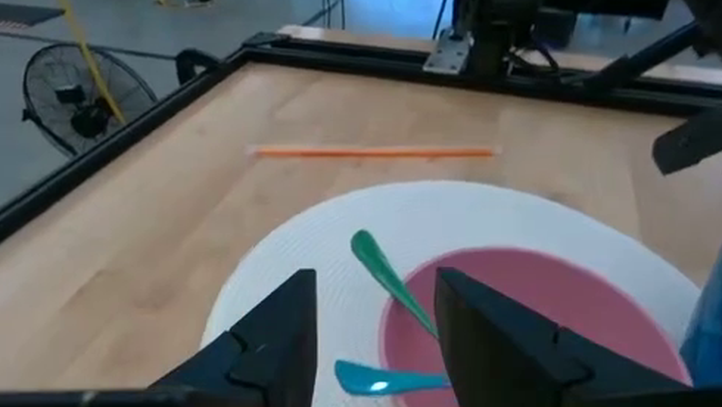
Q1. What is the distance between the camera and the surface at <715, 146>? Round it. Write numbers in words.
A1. Twenty-four centimetres.

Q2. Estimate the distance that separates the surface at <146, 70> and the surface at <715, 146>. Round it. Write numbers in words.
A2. Three hundred twenty-two centimetres.

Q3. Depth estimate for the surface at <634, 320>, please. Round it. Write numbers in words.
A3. Twenty-seven centimetres.

